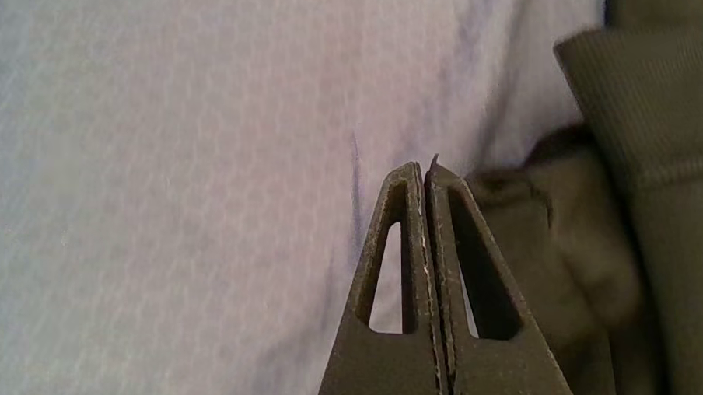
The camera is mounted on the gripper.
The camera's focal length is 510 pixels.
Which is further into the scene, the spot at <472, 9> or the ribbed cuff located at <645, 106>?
The spot at <472, 9> is the more distant one.
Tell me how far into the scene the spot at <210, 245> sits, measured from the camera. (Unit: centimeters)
It's about 17.6 cm away.
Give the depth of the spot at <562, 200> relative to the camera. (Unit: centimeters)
Roughly 18.1 cm.
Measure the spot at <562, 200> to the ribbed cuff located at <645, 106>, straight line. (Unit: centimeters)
I'd say 4.7 cm.
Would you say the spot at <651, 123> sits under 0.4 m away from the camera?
yep
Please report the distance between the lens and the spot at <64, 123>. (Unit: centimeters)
Close to 17.3 cm.
